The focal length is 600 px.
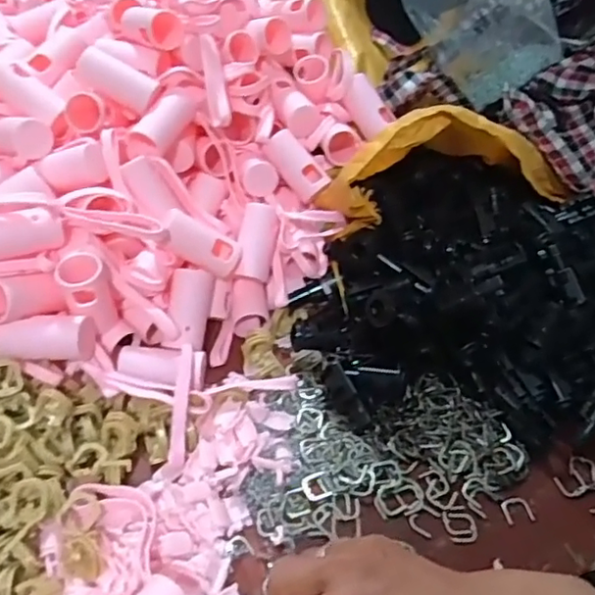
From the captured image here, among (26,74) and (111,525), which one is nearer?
(111,525)

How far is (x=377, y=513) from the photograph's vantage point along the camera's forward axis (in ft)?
1.37

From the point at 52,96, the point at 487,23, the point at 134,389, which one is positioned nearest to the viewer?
the point at 134,389

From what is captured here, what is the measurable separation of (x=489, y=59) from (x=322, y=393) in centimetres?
39.5

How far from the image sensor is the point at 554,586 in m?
0.30

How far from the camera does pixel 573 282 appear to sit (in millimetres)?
478

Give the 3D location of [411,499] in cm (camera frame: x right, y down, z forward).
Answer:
(7.8, 13.7, 42.5)

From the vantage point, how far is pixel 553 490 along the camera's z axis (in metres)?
0.44

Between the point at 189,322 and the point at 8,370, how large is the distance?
0.416 ft

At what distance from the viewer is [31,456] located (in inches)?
15.80

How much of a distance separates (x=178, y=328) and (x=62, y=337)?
82 millimetres

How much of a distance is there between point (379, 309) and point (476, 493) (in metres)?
0.14

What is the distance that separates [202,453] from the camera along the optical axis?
42.8 centimetres

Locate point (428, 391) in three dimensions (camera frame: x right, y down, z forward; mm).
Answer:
(102, 72, 473)

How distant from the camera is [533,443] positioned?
447 millimetres

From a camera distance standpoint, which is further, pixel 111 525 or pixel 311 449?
pixel 311 449

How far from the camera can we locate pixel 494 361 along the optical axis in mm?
484

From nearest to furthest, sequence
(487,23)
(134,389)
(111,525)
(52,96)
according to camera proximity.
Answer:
(111,525) → (134,389) → (52,96) → (487,23)

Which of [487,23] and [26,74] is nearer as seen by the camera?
[26,74]

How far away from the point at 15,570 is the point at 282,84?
16.82 inches

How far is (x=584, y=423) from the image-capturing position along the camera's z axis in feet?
1.50

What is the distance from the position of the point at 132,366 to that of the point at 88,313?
0.164 ft

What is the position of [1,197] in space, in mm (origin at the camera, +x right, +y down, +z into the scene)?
(-204, -70, 416)
